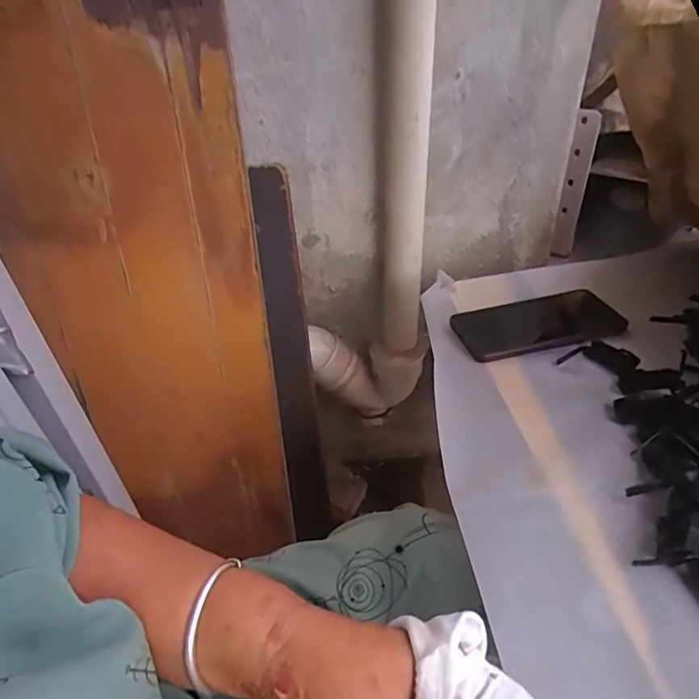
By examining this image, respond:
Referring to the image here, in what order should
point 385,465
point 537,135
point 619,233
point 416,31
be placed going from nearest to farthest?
point 416,31 < point 537,135 < point 619,233 < point 385,465

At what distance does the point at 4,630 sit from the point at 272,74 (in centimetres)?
56.6

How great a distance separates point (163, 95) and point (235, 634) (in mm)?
514

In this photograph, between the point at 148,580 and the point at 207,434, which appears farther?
the point at 207,434

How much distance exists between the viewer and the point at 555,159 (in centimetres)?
62.5

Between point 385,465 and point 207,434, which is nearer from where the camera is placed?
point 207,434

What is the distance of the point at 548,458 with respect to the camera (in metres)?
0.399

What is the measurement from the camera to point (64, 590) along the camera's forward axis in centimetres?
21.7

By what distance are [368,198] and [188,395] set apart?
0.361m

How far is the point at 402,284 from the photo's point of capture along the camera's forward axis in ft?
2.263

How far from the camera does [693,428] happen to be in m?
0.384

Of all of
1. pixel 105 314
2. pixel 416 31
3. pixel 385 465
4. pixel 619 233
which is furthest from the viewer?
pixel 385 465

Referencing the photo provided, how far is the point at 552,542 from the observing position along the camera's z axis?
13.14 inches

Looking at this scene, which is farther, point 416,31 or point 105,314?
point 105,314

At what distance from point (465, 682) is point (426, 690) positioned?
0.019m

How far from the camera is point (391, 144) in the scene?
57.3cm

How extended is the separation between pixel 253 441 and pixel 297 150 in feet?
1.281

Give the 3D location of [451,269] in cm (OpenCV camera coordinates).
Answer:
(14.4, -11.2, 72.5)

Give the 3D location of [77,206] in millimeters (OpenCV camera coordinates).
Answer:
(-302, -159, 568)

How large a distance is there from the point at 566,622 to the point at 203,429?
538mm

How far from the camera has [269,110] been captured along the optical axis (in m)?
0.596

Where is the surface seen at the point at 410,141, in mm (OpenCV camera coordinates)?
(67, -229, 566)

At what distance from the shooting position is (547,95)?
575 mm
